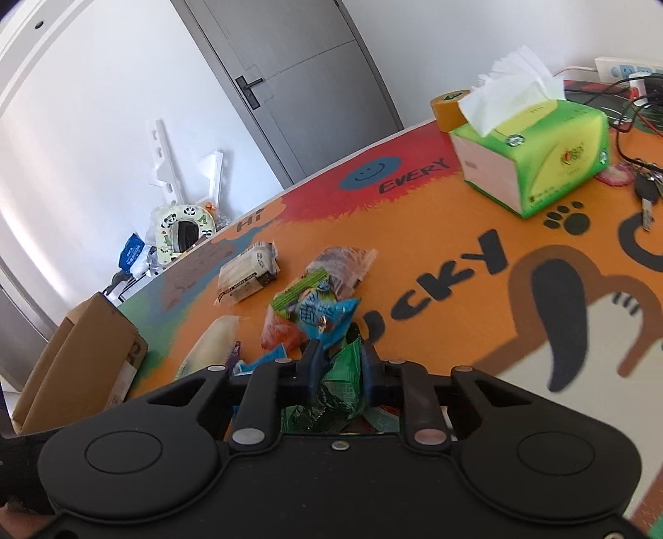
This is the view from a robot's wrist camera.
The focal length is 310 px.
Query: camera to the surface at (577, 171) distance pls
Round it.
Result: 8 in
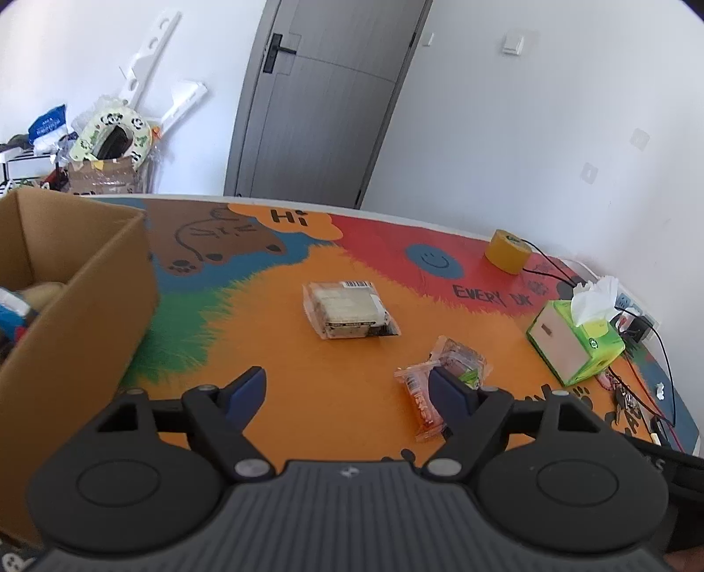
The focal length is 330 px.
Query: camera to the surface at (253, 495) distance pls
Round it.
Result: 2 in
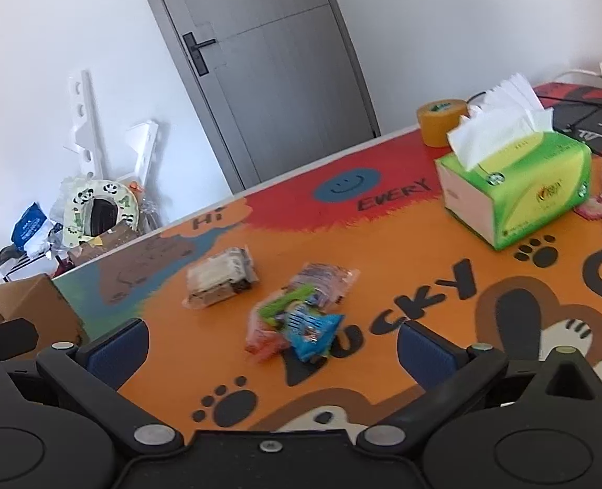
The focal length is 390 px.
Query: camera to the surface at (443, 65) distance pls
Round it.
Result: 45 in
